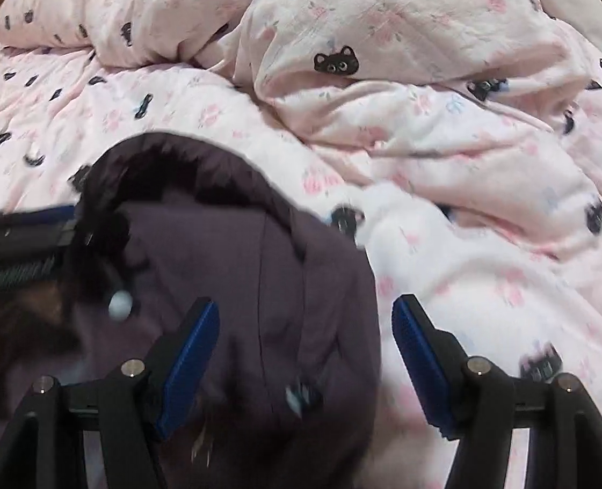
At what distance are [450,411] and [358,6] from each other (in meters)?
0.22

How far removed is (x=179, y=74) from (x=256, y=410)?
32.3 centimetres

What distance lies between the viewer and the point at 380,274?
19.2cm

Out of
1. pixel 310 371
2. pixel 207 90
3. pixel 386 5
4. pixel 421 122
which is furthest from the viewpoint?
pixel 207 90

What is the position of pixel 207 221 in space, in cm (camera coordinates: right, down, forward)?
(-5.0, -1.2, 17.2)

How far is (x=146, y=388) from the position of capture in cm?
7.0

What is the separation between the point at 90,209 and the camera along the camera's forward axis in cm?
16.8

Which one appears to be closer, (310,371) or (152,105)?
(310,371)

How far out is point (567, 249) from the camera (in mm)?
183

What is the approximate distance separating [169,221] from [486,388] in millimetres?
167

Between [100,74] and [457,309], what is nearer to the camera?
[457,309]

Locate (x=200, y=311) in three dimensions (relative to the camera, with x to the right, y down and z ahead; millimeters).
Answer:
(-33, 22, 103)

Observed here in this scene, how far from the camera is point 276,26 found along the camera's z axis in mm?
193

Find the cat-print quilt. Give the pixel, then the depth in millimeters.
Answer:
(476, 176), 192 millimeters

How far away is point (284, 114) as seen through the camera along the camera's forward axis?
238 millimetres

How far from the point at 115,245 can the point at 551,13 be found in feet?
2.34

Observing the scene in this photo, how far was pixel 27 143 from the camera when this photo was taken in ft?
0.99

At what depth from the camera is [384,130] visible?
0.22 meters
